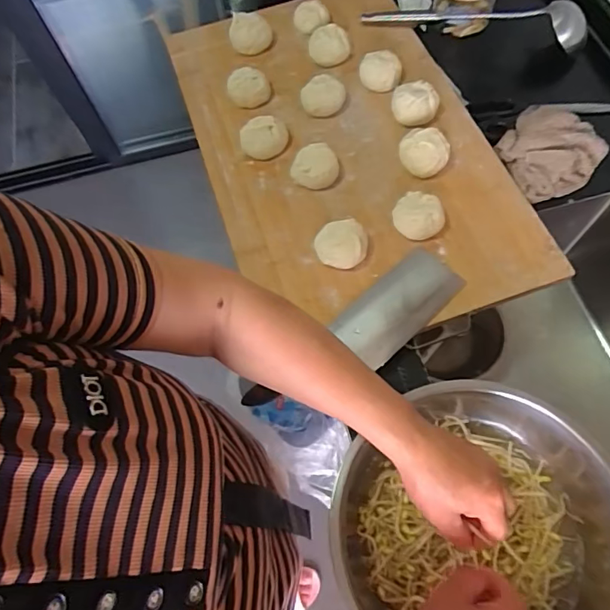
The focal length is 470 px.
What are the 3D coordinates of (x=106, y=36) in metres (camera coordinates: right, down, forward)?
(-0.660, -0.892, 1.552)

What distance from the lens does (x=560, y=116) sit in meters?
0.659

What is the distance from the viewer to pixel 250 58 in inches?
30.31

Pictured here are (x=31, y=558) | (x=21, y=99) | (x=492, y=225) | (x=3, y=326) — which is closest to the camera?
(x=31, y=558)

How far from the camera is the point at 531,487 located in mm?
487

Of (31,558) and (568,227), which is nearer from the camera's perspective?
(31,558)

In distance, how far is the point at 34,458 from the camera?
21.0 cm

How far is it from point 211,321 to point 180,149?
143.2 cm

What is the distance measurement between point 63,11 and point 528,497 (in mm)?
1825

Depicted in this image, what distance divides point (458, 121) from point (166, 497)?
2.128 ft

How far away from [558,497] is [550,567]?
6.8 centimetres

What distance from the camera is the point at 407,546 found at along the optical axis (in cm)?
47.1

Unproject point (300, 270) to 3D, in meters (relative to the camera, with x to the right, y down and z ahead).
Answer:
(-0.006, -0.045, 0.608)

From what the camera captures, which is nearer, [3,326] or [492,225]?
[3,326]

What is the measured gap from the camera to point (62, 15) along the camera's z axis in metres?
1.505

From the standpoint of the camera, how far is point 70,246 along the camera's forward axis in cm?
26.9

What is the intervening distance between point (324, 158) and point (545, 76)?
1.484 feet

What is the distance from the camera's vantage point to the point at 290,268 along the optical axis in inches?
24.04

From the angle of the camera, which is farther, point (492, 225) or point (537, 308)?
point (537, 308)

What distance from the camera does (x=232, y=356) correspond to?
1.226ft

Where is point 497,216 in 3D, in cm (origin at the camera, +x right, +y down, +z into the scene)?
(25.5, -11.7, 62.0)

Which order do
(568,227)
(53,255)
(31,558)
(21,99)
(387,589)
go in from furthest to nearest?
1. (21,99)
2. (568,227)
3. (387,589)
4. (53,255)
5. (31,558)

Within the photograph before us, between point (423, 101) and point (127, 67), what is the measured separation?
1343 millimetres
